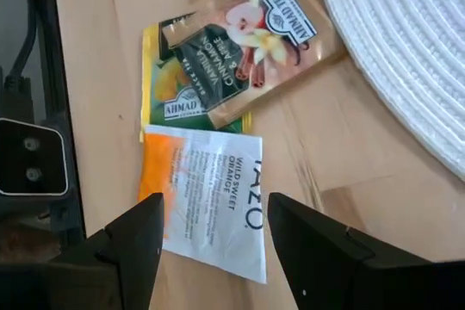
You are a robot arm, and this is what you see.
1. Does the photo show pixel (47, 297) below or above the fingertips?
In the photo, pixel (47, 297) is below the fingertips.
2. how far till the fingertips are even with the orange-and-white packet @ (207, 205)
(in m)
Approx. 0.030 m.
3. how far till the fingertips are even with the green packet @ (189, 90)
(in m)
Approx. 0.058 m.
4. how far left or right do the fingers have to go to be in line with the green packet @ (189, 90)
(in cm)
Something like 1.3 cm to the left.
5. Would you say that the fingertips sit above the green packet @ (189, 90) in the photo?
No.
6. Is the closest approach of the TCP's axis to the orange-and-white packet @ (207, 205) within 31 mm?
yes
